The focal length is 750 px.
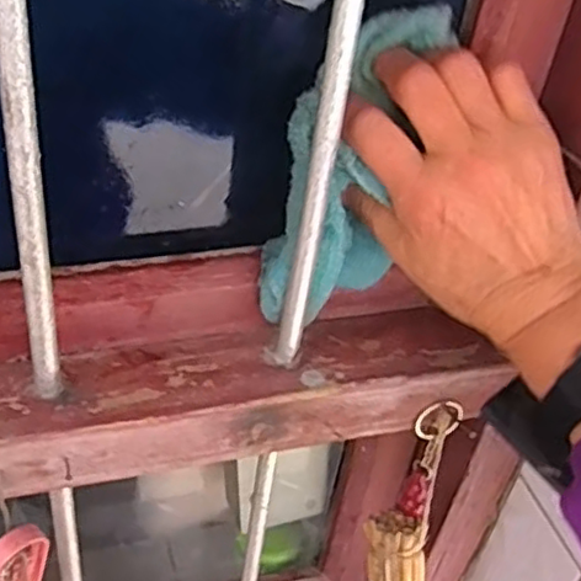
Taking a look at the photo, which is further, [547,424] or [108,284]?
[108,284]

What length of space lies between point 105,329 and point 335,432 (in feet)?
0.462

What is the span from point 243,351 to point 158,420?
0.068 metres

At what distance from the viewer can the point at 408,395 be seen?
426mm

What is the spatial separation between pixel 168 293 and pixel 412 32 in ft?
0.569

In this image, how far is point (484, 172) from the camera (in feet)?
1.126

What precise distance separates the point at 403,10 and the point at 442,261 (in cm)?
11.6

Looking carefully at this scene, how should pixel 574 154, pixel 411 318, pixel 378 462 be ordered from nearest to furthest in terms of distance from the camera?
1. pixel 574 154
2. pixel 411 318
3. pixel 378 462

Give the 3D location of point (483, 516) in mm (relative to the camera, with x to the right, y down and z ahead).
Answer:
(137, 162, 536)

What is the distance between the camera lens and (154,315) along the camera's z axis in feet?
1.337

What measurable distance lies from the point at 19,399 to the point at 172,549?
0.367 m

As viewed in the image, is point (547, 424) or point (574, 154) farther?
point (574, 154)

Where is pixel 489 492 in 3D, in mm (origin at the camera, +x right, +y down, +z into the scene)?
(137, 141, 520)

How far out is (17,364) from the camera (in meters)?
0.390

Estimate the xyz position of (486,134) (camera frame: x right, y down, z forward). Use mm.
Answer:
(84, -66, 346)

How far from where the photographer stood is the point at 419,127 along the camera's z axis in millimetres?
349

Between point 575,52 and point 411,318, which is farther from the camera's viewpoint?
point 411,318

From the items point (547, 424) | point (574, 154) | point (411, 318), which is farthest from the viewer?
point (411, 318)

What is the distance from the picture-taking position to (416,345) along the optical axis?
44.3cm

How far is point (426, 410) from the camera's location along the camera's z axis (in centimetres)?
44.2

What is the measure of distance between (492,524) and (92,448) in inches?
12.30

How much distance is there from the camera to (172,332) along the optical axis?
0.418 metres

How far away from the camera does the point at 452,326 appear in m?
0.457
